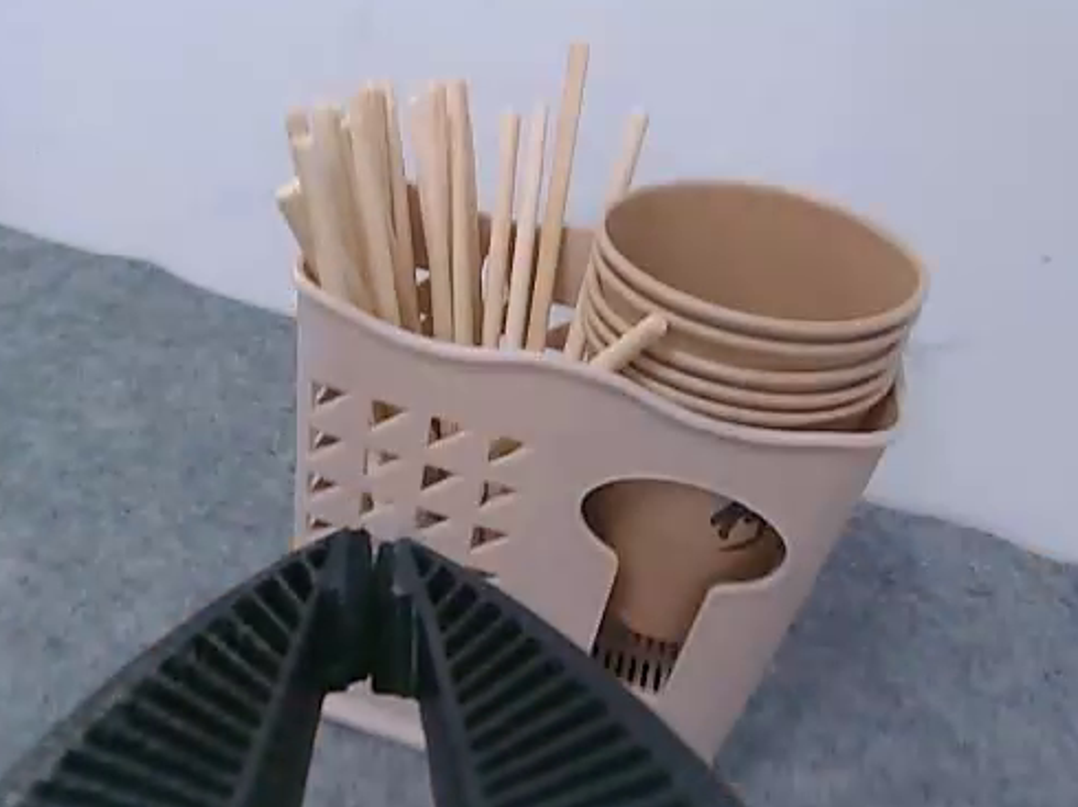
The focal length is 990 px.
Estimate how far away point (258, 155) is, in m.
0.469
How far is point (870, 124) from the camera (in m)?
0.370
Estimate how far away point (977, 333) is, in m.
0.400
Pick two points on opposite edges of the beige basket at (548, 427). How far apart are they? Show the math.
Physical size ≈ 13.0 cm
Opposite edges: (297, 473), (812, 580)
Size in pixels = √((812 − 297)² + (580 − 473)²) = 526 px
